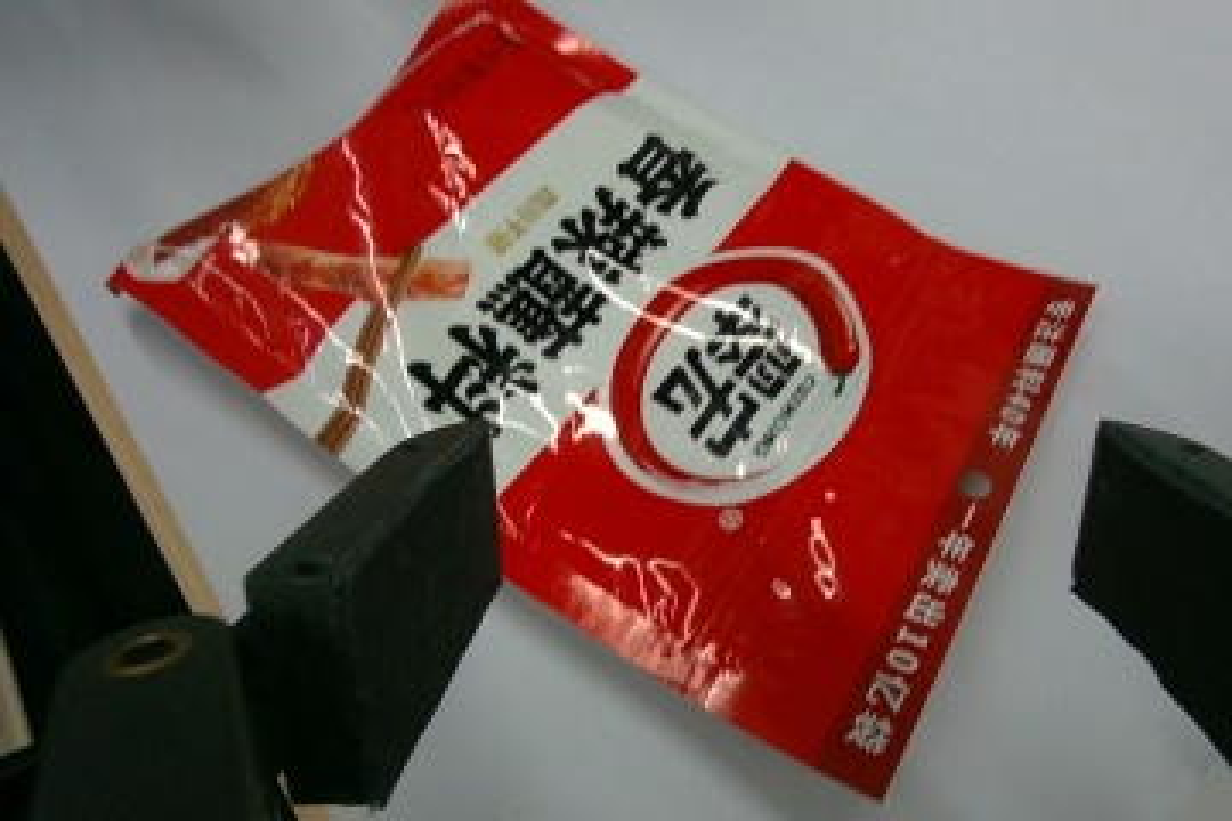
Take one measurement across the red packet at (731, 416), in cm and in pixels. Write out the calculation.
Actual span: about 19.7 cm
Endpoints: (267, 184), (986, 544)
Apparent span = sqrt((986 - 267)^2 + (544 - 184)^2) = 804 px
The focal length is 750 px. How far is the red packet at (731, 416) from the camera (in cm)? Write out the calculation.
Distance = focal length * actual span / apparent span = 750 * 19.7 / 804 = 18.4 cm
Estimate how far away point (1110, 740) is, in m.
0.170
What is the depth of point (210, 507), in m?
0.173
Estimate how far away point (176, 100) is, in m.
0.227
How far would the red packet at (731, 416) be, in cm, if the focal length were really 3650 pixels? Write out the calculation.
Distance = focal length * actual span / apparent span = 3650 * 19.7 / 804 = 89.4 cm
